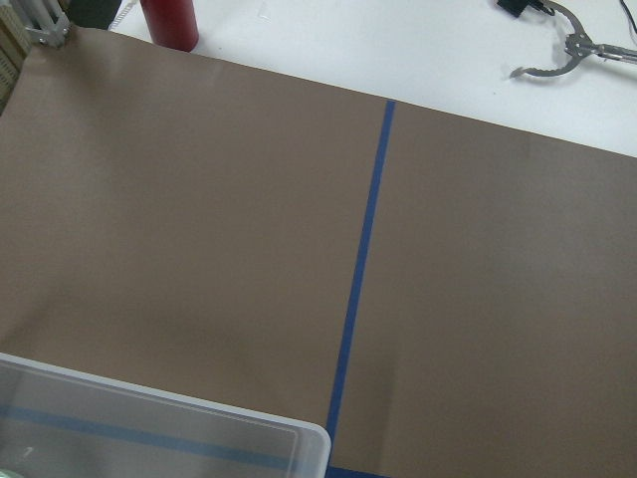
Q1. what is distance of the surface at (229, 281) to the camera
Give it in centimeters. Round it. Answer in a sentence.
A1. The estimated depth of the surface at (229, 281) from the camera is 46 cm.

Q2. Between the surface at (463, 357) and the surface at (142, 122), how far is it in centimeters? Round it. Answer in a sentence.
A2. In the real scene, the surface at (142, 122) and the surface at (463, 357) are separated by 41 cm, point to point.

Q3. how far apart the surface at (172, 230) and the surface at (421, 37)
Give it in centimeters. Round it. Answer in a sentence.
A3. The straight-line distance between the surface at (172, 230) and the surface at (421, 37) is 49 cm.

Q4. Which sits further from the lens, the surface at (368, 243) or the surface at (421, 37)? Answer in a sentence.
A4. Ranking the surface at (421, 37) and the surface at (368, 243) by depth, the farther comes out as the surface at (421, 37).

